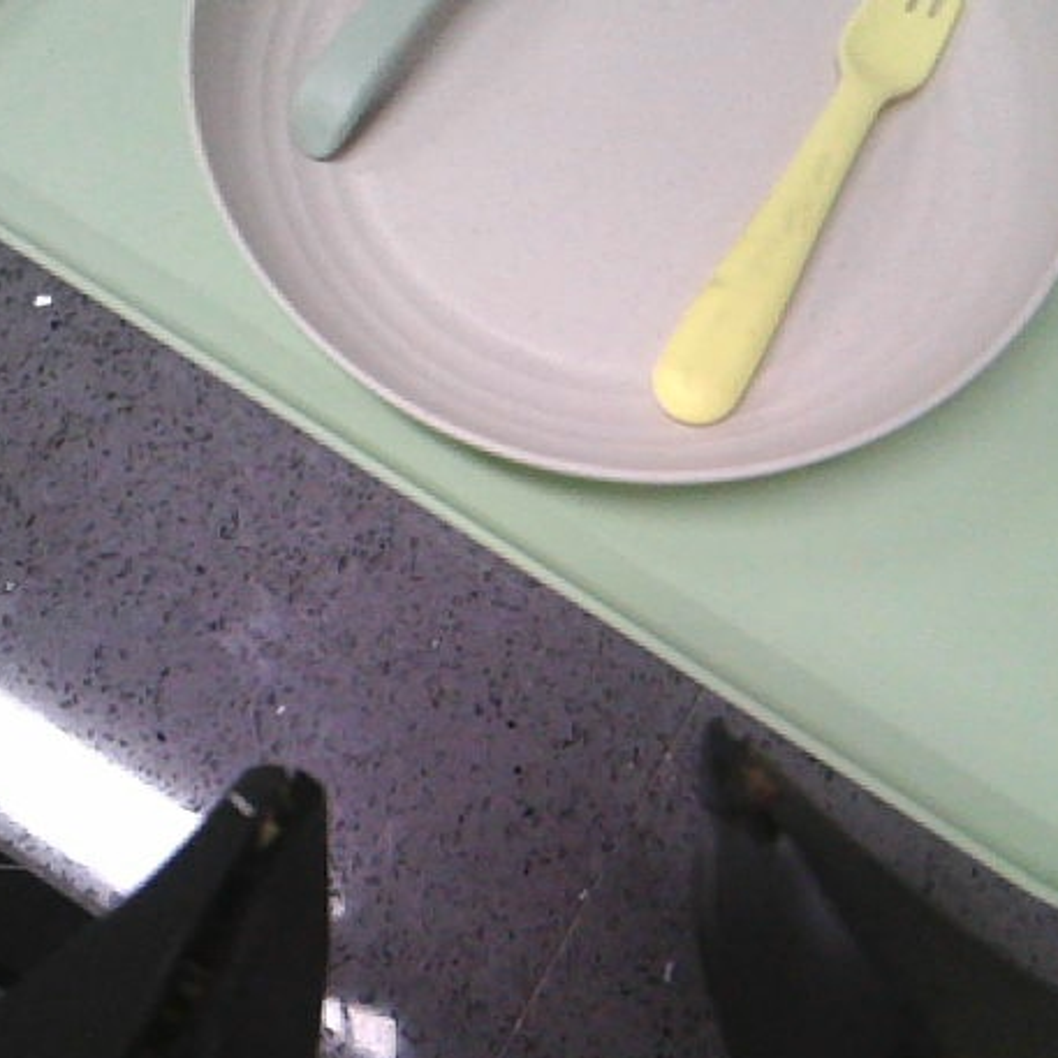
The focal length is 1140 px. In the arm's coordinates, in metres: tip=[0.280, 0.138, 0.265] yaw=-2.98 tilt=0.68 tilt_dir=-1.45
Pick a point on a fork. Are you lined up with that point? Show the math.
Fork: at (894, 40)
Going straight down, the gripper lands at: (492, 875)
Offset right in the image ~ 0.113 m
Offset up in the image ~ 0.214 m
Image right, in the arm's axes = (cos(yaw), sin(yaw)) = (cos(-2.98), sin(-2.98)) = (-0.987, -0.161)
Image up, in the arm's axes = (-sin(yaw), cos(yaw)) = (0.161, -0.987)
Move = offset right * image right + offset up * image up = 0.113 * (-0.987, -0.161) + 0.214 * (0.161, -0.987) = (-0.077, -0.229) m
Target = tip + move = (0.280, 0.138) + (-0.077, -0.229) = (0.203, -0.091) m
Length of the move = sqrt((-0.077)**2 + (-0.229)**2) = 0.242 m
Lined up (within 0.02 m)? 0.242 >= 0.02, so no
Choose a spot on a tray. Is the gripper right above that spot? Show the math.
Tray: at (978, 607)
Going straight down, the gripper lands at: (492, 875)
Offset right in the image ~ 0.117 m
Offset up in the image ~ 0.060 m
Image right, in the arm's axes = (cos(yaw), sin(yaw)) = (cos(-2.98), sin(-2.98)) = (-0.987, -0.161)
Image up, in the arm's axes = (-sin(yaw), cos(yaw)) = (0.161, -0.987)
Move = offset right * image right + offset up * image up = 0.117 * (-0.987, -0.161) + 0.060 * (0.161, -0.987) = (-0.106, -0.078) m
Target = tip + move = (0.280, 0.138) + (-0.106, -0.078) = (0.174, 0.060) m
Length of the move = sqrt((-0.106)**2 + (-0.078)**2) = 0.132 m
Lined up (within 0.02 m)? 0.132 >= 0.02, so no
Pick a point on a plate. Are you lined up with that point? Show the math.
Plate: at (498, 255)
Going straight down, the gripper lands at: (492, 875)
Offset right in the image ~ 0.004 m
Offset up in the image ~ 0.151 m
Image right, in the arm's axes = (cos(yaw), sin(yaw)) = (cos(-2.98), sin(-2.98)) = (-0.987, -0.161)
Image up, in the arm's axes = (-sin(yaw), cos(yaw)) = (0.161, -0.987)
Move = offset right * image right + offset up * image up = 0.004 * (-0.987, -0.161) + 0.151 * (0.161, -0.987) = (0.020, -0.150) m
Target = tip + move = (0.280, 0.138) + (0.020, -0.150) = (0.300, -0.012) m
Length of the move = sqrt(0.020**2 + (-0.150)**2) = 0.151 m
Lined up (within 0.02 m)? 0.151 >= 0.02, so no
